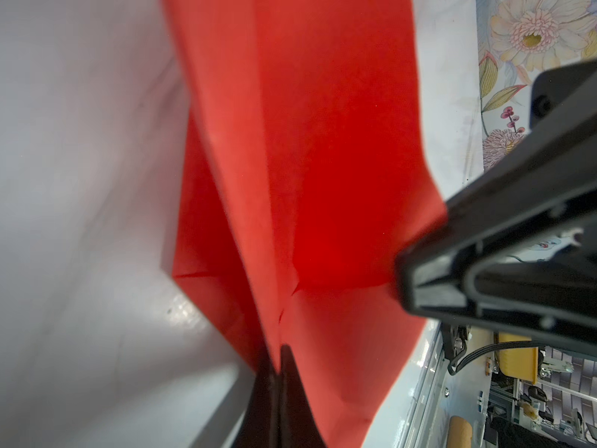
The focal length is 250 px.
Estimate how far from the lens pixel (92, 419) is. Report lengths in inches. 2.2
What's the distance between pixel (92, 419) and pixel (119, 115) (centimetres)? 6.7
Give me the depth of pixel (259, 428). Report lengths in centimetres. 6.0
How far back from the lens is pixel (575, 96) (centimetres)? 7.0
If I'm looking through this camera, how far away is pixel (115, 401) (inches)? 2.3
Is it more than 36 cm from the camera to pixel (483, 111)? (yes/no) yes
